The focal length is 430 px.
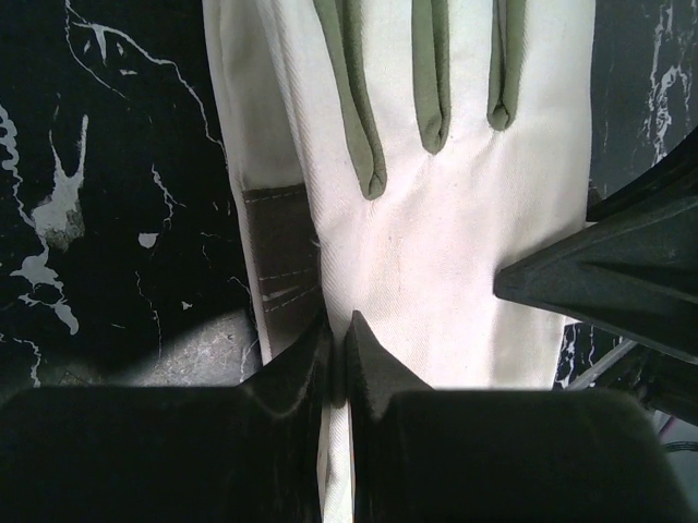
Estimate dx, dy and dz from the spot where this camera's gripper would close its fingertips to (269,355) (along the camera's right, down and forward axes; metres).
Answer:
(-0.026, 0.016, 0.013)

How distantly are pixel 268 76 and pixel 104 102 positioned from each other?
0.048m

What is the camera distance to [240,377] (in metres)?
0.166

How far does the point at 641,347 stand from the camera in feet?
1.263

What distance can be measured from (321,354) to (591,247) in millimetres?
123

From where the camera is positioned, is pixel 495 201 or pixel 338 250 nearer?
pixel 338 250

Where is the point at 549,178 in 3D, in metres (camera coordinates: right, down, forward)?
(0.083, -0.035, 0.170)

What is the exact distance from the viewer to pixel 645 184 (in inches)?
6.37

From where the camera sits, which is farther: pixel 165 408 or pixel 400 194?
pixel 400 194

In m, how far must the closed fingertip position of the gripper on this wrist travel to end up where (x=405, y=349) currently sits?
0.050

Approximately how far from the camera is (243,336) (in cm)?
16.3

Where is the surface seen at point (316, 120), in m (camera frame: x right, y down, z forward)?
(-0.006, -0.037, 0.109)

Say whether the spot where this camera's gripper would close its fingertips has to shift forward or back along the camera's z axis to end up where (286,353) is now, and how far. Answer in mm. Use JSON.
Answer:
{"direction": "back", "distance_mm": 49}

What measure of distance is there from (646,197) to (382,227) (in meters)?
0.098

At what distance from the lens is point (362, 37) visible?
127 millimetres

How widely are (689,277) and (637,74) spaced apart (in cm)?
20.0

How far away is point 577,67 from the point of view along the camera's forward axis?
15.6cm

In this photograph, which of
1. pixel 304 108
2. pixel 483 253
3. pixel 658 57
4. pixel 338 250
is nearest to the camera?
pixel 304 108

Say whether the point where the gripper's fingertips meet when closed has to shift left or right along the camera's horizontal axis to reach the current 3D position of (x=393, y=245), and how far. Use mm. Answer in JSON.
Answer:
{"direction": "right", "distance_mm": 22}

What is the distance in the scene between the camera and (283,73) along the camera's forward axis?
102mm

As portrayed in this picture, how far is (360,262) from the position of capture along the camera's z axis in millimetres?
155

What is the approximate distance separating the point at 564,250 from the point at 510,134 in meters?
0.050

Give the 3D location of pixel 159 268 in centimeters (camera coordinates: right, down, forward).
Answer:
(-6.0, 0.1, 14.1)

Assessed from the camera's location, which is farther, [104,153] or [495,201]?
[495,201]

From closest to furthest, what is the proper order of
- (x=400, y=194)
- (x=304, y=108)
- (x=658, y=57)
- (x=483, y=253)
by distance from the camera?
(x=304, y=108) → (x=400, y=194) → (x=483, y=253) → (x=658, y=57)

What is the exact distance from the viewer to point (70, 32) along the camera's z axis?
4.50 inches

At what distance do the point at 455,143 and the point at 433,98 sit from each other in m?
0.022
